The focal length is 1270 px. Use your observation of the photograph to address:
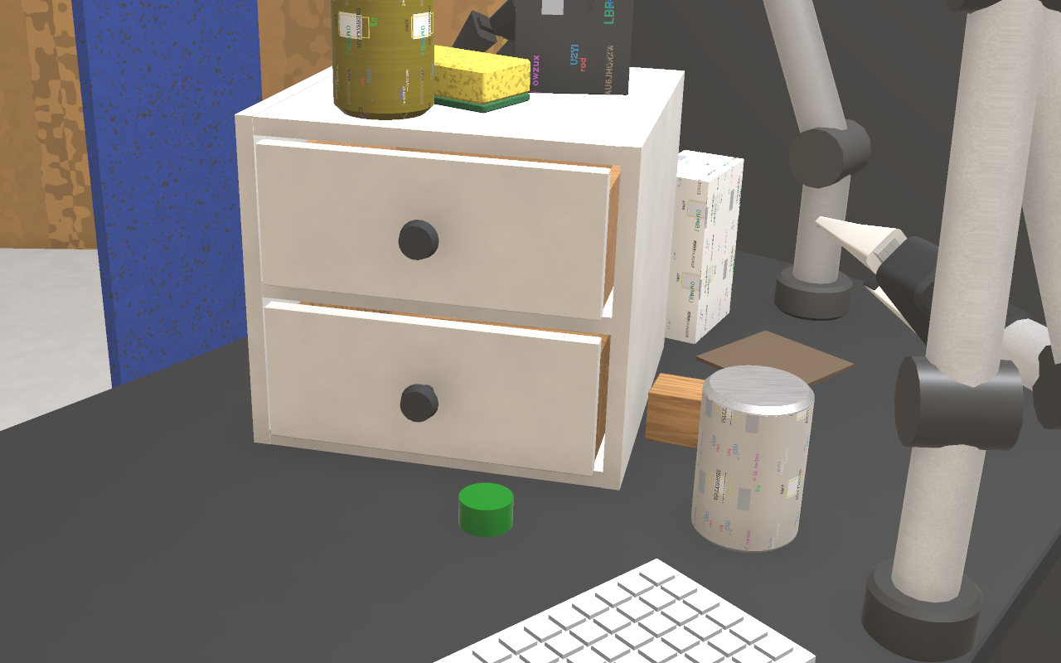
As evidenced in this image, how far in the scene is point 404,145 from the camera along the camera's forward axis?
0.872 metres

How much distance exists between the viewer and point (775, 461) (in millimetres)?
830

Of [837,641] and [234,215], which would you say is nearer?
[837,641]

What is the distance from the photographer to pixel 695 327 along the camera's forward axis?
1190 mm

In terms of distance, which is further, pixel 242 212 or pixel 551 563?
pixel 242 212

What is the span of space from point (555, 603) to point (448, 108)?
14.51 inches

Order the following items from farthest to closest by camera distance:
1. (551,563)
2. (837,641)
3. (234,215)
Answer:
(234,215) → (551,563) → (837,641)

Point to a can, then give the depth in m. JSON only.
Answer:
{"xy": [751, 457], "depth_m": 0.829}

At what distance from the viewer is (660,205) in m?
1.007

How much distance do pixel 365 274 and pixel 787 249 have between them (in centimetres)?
74.8

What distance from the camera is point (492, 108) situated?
3.037ft

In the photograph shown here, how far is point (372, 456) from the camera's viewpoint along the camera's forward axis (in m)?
0.970

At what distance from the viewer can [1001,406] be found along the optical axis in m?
0.697

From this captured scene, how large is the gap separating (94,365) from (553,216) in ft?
8.597

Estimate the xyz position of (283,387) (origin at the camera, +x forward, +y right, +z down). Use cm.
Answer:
(95.0, -18.5, 4.2)

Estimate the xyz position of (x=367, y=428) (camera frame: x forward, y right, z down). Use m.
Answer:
(0.948, -0.122, 0.073)

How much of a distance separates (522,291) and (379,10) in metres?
0.213

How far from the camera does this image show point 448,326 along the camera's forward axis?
2.964 ft

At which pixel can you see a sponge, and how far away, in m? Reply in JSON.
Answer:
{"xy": [479, 79], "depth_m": 0.911}
